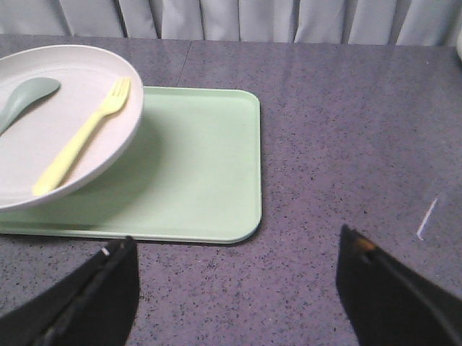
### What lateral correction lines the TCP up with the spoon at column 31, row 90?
Around 24.0 cm left.

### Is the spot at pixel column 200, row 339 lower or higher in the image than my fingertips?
The spot at pixel column 200, row 339 is lower in the image.

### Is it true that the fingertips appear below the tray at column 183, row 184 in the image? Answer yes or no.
Yes.

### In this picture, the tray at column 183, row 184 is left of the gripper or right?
Left, no doubt.

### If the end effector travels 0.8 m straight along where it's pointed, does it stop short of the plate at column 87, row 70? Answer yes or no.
No

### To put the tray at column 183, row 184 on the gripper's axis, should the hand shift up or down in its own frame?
Go down.

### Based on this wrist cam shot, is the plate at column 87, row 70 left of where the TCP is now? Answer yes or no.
Yes

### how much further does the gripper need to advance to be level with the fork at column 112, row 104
About 30.6 cm along the axis.

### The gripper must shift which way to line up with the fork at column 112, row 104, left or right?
Pretty sure it's left.

